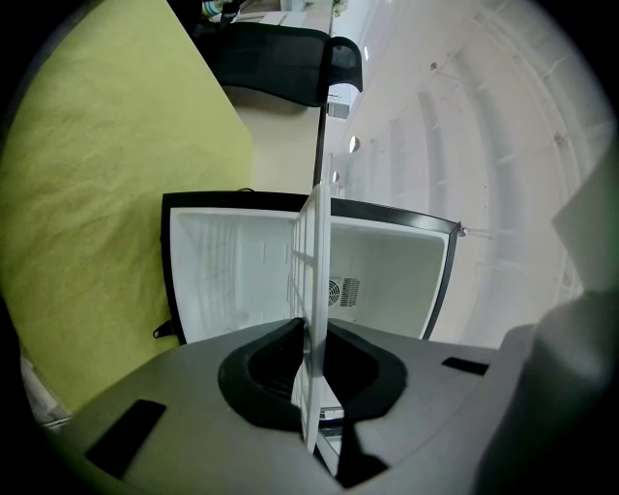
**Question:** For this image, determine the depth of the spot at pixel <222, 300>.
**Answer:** 27.4 centimeters.

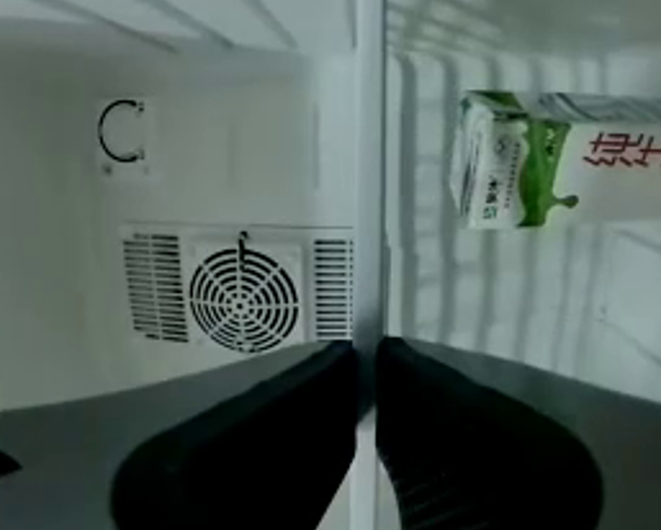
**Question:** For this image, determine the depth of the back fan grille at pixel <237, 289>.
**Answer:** 27.9 centimeters.

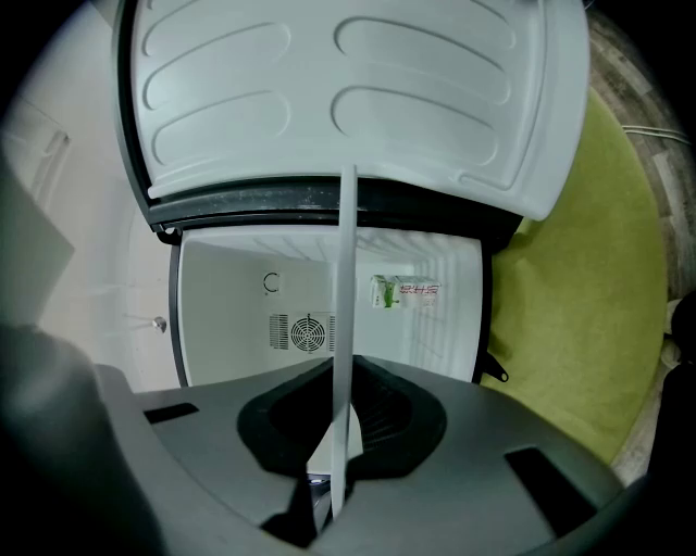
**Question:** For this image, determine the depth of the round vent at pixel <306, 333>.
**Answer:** 36.3 centimeters.

